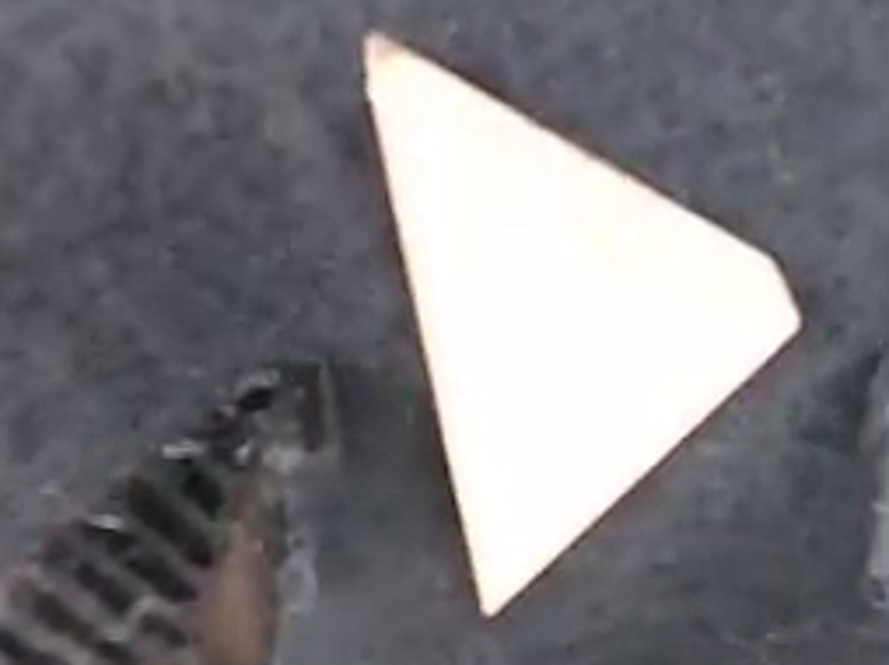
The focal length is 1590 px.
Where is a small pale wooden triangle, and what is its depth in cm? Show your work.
Location: (593, 316)
Opposite edges: (421, 327), (763, 253)
Span in pixels = √((763 - 421)² + (327 - 253)²) = 350 px
Actual span ≈ 2.5 cm
Depth = focal length × actual span / span in pixels = 1590 × 2.5 / 350 = 11.4 cm
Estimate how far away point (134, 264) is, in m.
0.11
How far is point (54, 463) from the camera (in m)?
0.12
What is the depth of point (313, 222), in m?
0.11
